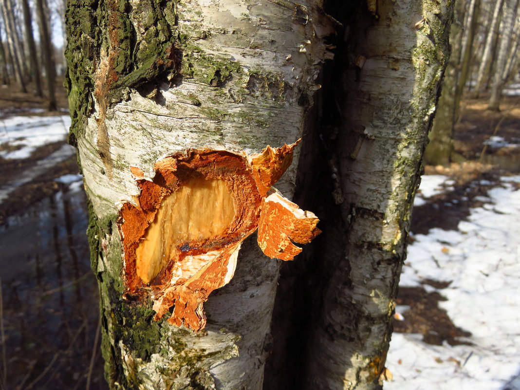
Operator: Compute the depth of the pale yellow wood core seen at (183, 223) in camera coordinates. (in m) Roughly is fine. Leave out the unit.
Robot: 0.43
